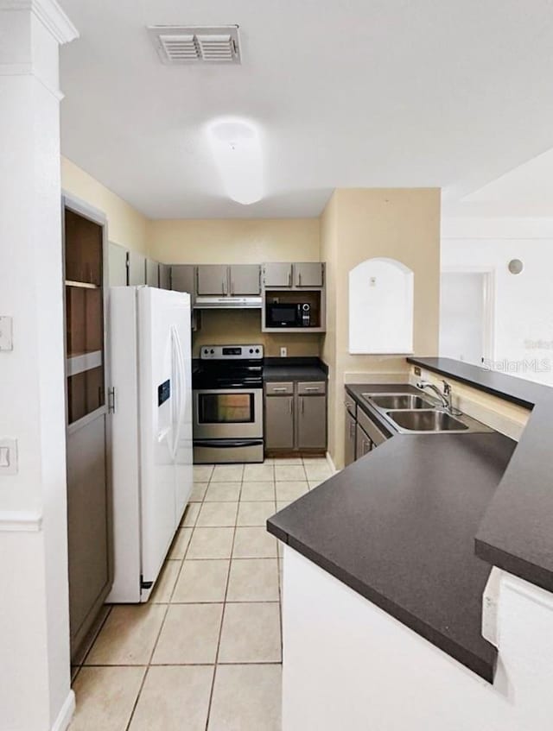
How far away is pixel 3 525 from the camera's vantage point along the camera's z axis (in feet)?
4.88

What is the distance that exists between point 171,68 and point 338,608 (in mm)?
2221

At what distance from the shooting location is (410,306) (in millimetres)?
3945

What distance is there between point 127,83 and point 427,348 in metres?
3.01

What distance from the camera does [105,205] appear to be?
3.88m

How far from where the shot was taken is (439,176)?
11.6 feet

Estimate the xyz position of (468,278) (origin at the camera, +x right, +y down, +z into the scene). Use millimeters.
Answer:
(2450, -1112, 5699)

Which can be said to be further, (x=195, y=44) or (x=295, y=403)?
(x=295, y=403)

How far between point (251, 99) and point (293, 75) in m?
0.32

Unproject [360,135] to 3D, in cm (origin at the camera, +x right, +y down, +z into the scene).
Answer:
(52, -142, 276)

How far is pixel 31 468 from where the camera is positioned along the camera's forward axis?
1485 millimetres

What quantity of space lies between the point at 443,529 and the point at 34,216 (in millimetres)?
1557

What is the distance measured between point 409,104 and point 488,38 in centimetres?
58

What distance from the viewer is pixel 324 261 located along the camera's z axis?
473 cm

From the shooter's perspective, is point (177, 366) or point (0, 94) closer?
point (0, 94)

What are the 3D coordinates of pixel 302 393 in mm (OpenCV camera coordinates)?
(266, 279, 4516)

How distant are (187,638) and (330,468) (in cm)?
246

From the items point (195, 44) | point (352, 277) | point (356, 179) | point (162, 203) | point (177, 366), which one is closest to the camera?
point (195, 44)

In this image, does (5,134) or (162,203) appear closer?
(5,134)

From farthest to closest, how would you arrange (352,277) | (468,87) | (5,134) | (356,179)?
(352,277) → (356,179) → (468,87) → (5,134)

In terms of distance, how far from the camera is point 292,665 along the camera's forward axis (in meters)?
1.21

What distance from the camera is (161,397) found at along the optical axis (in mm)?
2471

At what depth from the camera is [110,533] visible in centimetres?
225
